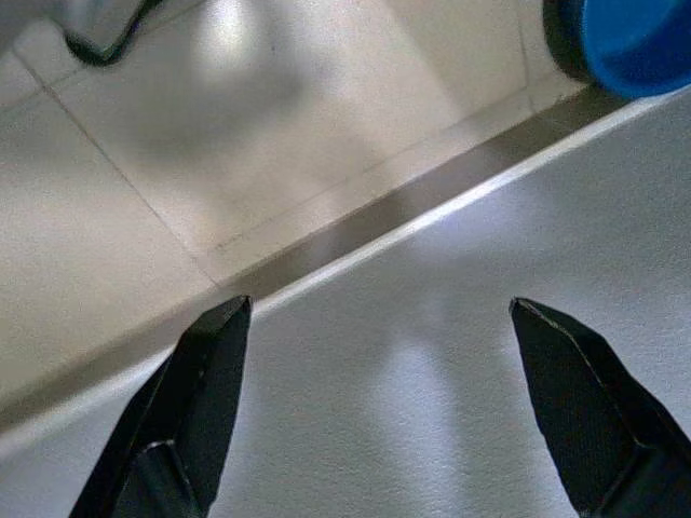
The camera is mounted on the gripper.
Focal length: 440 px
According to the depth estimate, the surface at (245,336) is 10.6 cm from the camera.
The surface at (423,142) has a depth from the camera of 73.9 cm.
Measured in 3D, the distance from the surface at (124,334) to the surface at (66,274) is 13.4 cm.
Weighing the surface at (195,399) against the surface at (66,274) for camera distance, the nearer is the surface at (195,399).
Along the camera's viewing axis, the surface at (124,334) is 73.1 cm out.
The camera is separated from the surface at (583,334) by 8.5 cm.
